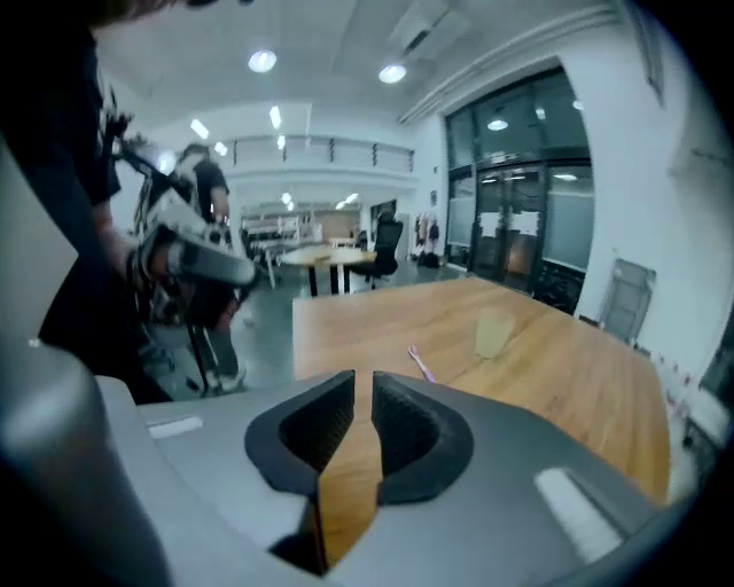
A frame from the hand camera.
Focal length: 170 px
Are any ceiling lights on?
Yes, several are on.
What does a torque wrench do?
It tightens a bolt or nut to a set torque.
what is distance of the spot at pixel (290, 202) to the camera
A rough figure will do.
Approx. 13 ft
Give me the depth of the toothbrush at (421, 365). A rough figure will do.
Approx. 1 ft
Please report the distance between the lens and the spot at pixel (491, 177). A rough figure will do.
Approx. 9 ft
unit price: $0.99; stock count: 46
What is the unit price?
$0.99
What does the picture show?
A gripper's black jaws face a wooden table holding a toothbrush and a pale yellowish cup, with people standing to the left in a large bright room.
